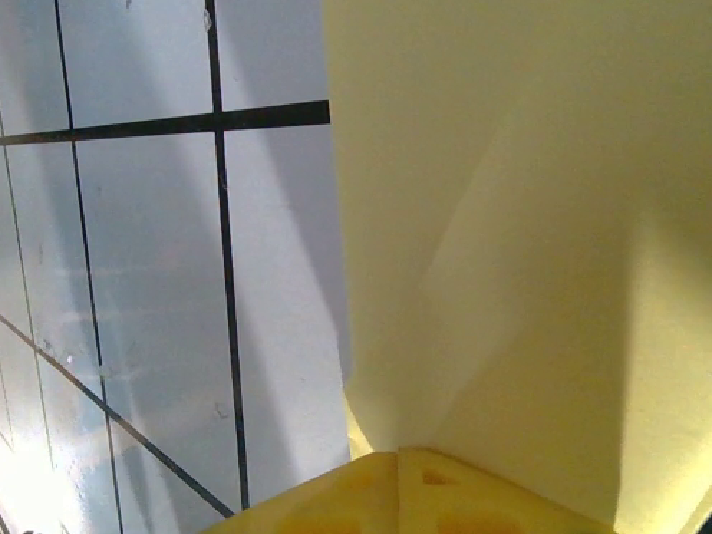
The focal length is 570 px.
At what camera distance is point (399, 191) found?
0.084 meters

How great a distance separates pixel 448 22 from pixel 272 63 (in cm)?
4.4

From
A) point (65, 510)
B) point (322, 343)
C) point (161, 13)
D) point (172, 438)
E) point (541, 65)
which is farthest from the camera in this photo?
point (65, 510)

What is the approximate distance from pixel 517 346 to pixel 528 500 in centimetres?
1.9

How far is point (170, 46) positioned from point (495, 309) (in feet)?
0.341

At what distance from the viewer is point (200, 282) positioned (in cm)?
14.2

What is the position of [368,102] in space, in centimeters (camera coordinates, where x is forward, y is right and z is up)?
(8.6, 0.2, 2.5)

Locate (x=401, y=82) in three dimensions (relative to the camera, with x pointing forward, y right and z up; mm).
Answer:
(80, 6, 26)

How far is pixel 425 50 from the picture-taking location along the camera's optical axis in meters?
0.076

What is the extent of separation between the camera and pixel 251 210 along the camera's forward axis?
4.69 inches

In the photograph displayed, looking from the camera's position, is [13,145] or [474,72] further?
[13,145]

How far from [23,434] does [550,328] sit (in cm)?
37.0

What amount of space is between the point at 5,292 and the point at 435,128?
0.324m

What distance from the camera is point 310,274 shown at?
0.352 ft

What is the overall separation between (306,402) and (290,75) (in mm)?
63

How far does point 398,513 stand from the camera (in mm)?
69

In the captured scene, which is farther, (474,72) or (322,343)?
(322,343)

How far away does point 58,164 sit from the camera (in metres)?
0.214

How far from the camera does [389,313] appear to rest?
90mm

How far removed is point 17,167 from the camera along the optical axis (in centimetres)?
25.9

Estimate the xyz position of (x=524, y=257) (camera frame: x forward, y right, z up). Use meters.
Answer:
(0.070, 0.021, 0.001)

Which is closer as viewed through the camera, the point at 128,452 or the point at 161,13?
the point at 161,13

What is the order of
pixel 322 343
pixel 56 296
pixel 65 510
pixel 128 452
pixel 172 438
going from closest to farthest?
1. pixel 322 343
2. pixel 172 438
3. pixel 128 452
4. pixel 56 296
5. pixel 65 510
